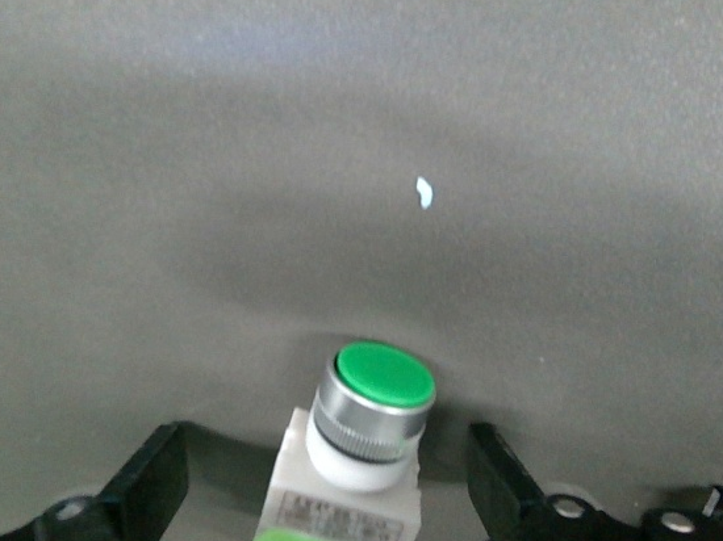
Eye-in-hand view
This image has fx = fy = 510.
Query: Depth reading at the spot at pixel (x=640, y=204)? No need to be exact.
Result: 12 centimeters.
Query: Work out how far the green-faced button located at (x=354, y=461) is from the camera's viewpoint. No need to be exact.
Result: 12 centimeters.
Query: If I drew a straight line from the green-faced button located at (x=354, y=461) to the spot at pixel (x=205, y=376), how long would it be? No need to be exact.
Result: 5 centimeters.
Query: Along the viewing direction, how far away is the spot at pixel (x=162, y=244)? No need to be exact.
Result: 13 centimeters.
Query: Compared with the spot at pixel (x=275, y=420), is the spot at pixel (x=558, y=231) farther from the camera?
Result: No.
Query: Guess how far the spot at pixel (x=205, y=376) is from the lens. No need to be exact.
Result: 14 centimeters.
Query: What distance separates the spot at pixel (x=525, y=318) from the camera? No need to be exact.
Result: 13 centimeters.
